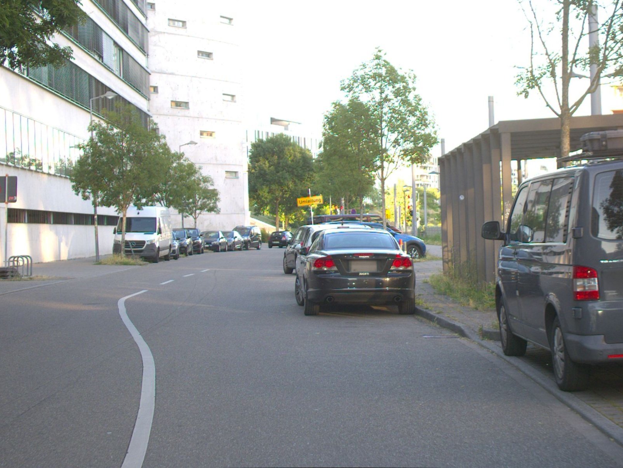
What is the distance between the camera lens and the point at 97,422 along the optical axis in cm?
1020

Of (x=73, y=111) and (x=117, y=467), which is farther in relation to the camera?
(x=73, y=111)

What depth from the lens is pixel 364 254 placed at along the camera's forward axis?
2080cm

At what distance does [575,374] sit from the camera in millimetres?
11154

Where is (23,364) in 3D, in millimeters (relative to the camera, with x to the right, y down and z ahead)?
(-3071, 1381, 14287)

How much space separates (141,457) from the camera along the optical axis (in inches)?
342

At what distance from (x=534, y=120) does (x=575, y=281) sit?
28.4 ft

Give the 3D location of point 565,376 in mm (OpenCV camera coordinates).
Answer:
(2185, 1211, 11444)

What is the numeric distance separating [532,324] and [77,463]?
18.8 ft

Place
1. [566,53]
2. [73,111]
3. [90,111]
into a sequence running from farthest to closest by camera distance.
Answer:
[90,111] > [73,111] > [566,53]

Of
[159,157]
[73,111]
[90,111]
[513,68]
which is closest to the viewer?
[513,68]

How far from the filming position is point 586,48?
16.7 metres

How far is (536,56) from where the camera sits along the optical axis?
17.7 m

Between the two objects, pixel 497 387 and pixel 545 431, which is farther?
pixel 497 387

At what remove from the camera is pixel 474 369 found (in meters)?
13.5

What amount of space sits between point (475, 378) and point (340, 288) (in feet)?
26.8

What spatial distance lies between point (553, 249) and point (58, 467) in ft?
17.1

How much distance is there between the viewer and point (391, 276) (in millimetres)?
20813

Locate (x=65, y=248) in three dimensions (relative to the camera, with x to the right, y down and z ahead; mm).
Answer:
(-11483, 651, 62361)

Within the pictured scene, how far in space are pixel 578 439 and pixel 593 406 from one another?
62.3 inches

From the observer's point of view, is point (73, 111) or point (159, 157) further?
point (73, 111)

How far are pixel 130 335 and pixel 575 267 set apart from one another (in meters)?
8.59

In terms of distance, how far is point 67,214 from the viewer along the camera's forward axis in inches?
2917
